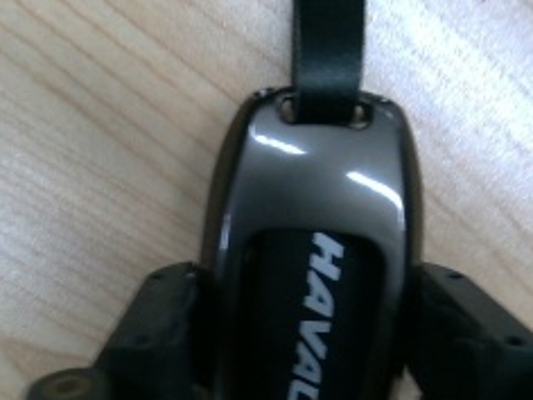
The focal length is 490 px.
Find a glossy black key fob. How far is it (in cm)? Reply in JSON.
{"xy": [310, 220], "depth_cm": 7.5}
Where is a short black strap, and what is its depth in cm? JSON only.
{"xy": [317, 23], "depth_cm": 6.9}
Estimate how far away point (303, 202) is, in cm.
7.5
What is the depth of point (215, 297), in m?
0.081
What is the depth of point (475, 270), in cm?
10.5
